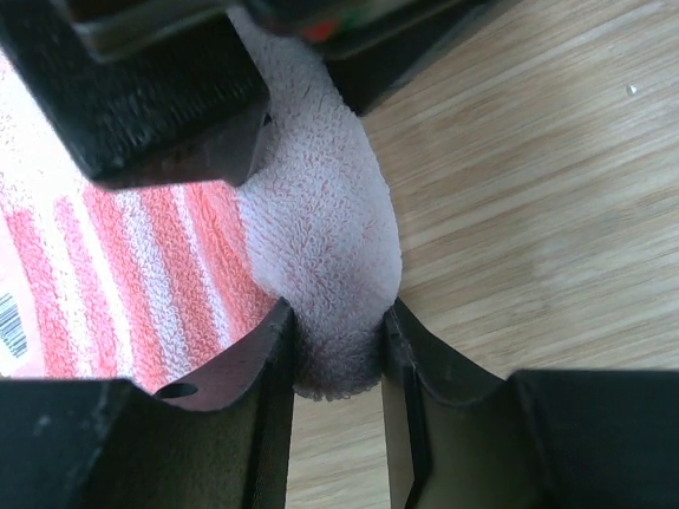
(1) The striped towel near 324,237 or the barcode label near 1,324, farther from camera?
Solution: the barcode label
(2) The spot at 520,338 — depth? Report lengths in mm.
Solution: roughly 143 mm
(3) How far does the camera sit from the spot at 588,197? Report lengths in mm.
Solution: roughly 133 mm
